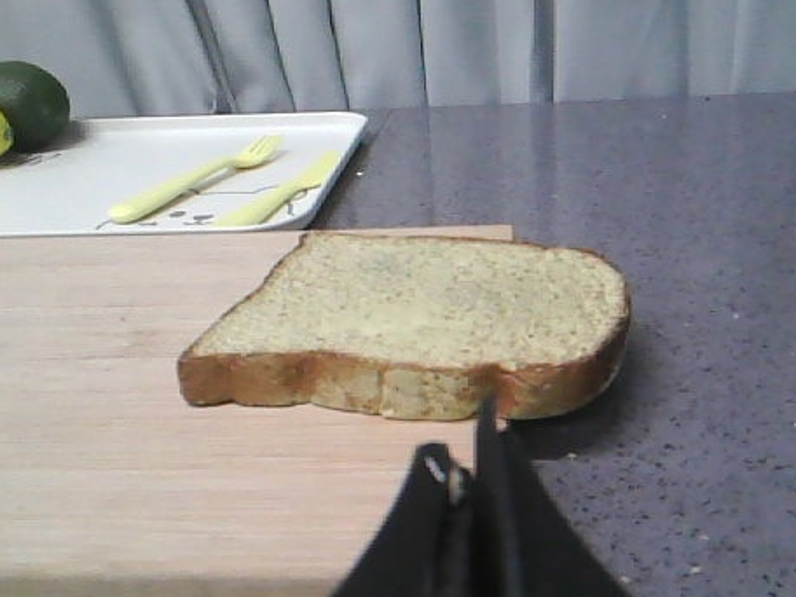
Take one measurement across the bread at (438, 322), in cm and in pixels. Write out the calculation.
Real size ≈ 14.4 cm
Edges: (215, 322), (629, 322)
Size in the image = 629 - 215 = 414 px
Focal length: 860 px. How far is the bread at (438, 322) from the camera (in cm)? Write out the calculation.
Distance from the camera = focal length · real size / size in the image = 860 · 14.4 / 414 = 29.9 cm
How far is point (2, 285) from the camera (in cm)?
39.1
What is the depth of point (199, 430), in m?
0.274
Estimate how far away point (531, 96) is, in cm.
75.0
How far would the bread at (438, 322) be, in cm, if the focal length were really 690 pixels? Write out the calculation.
Distance from the camera = focal length · real size / size in the image = 690 · 14.4 / 414 = 24.0 cm
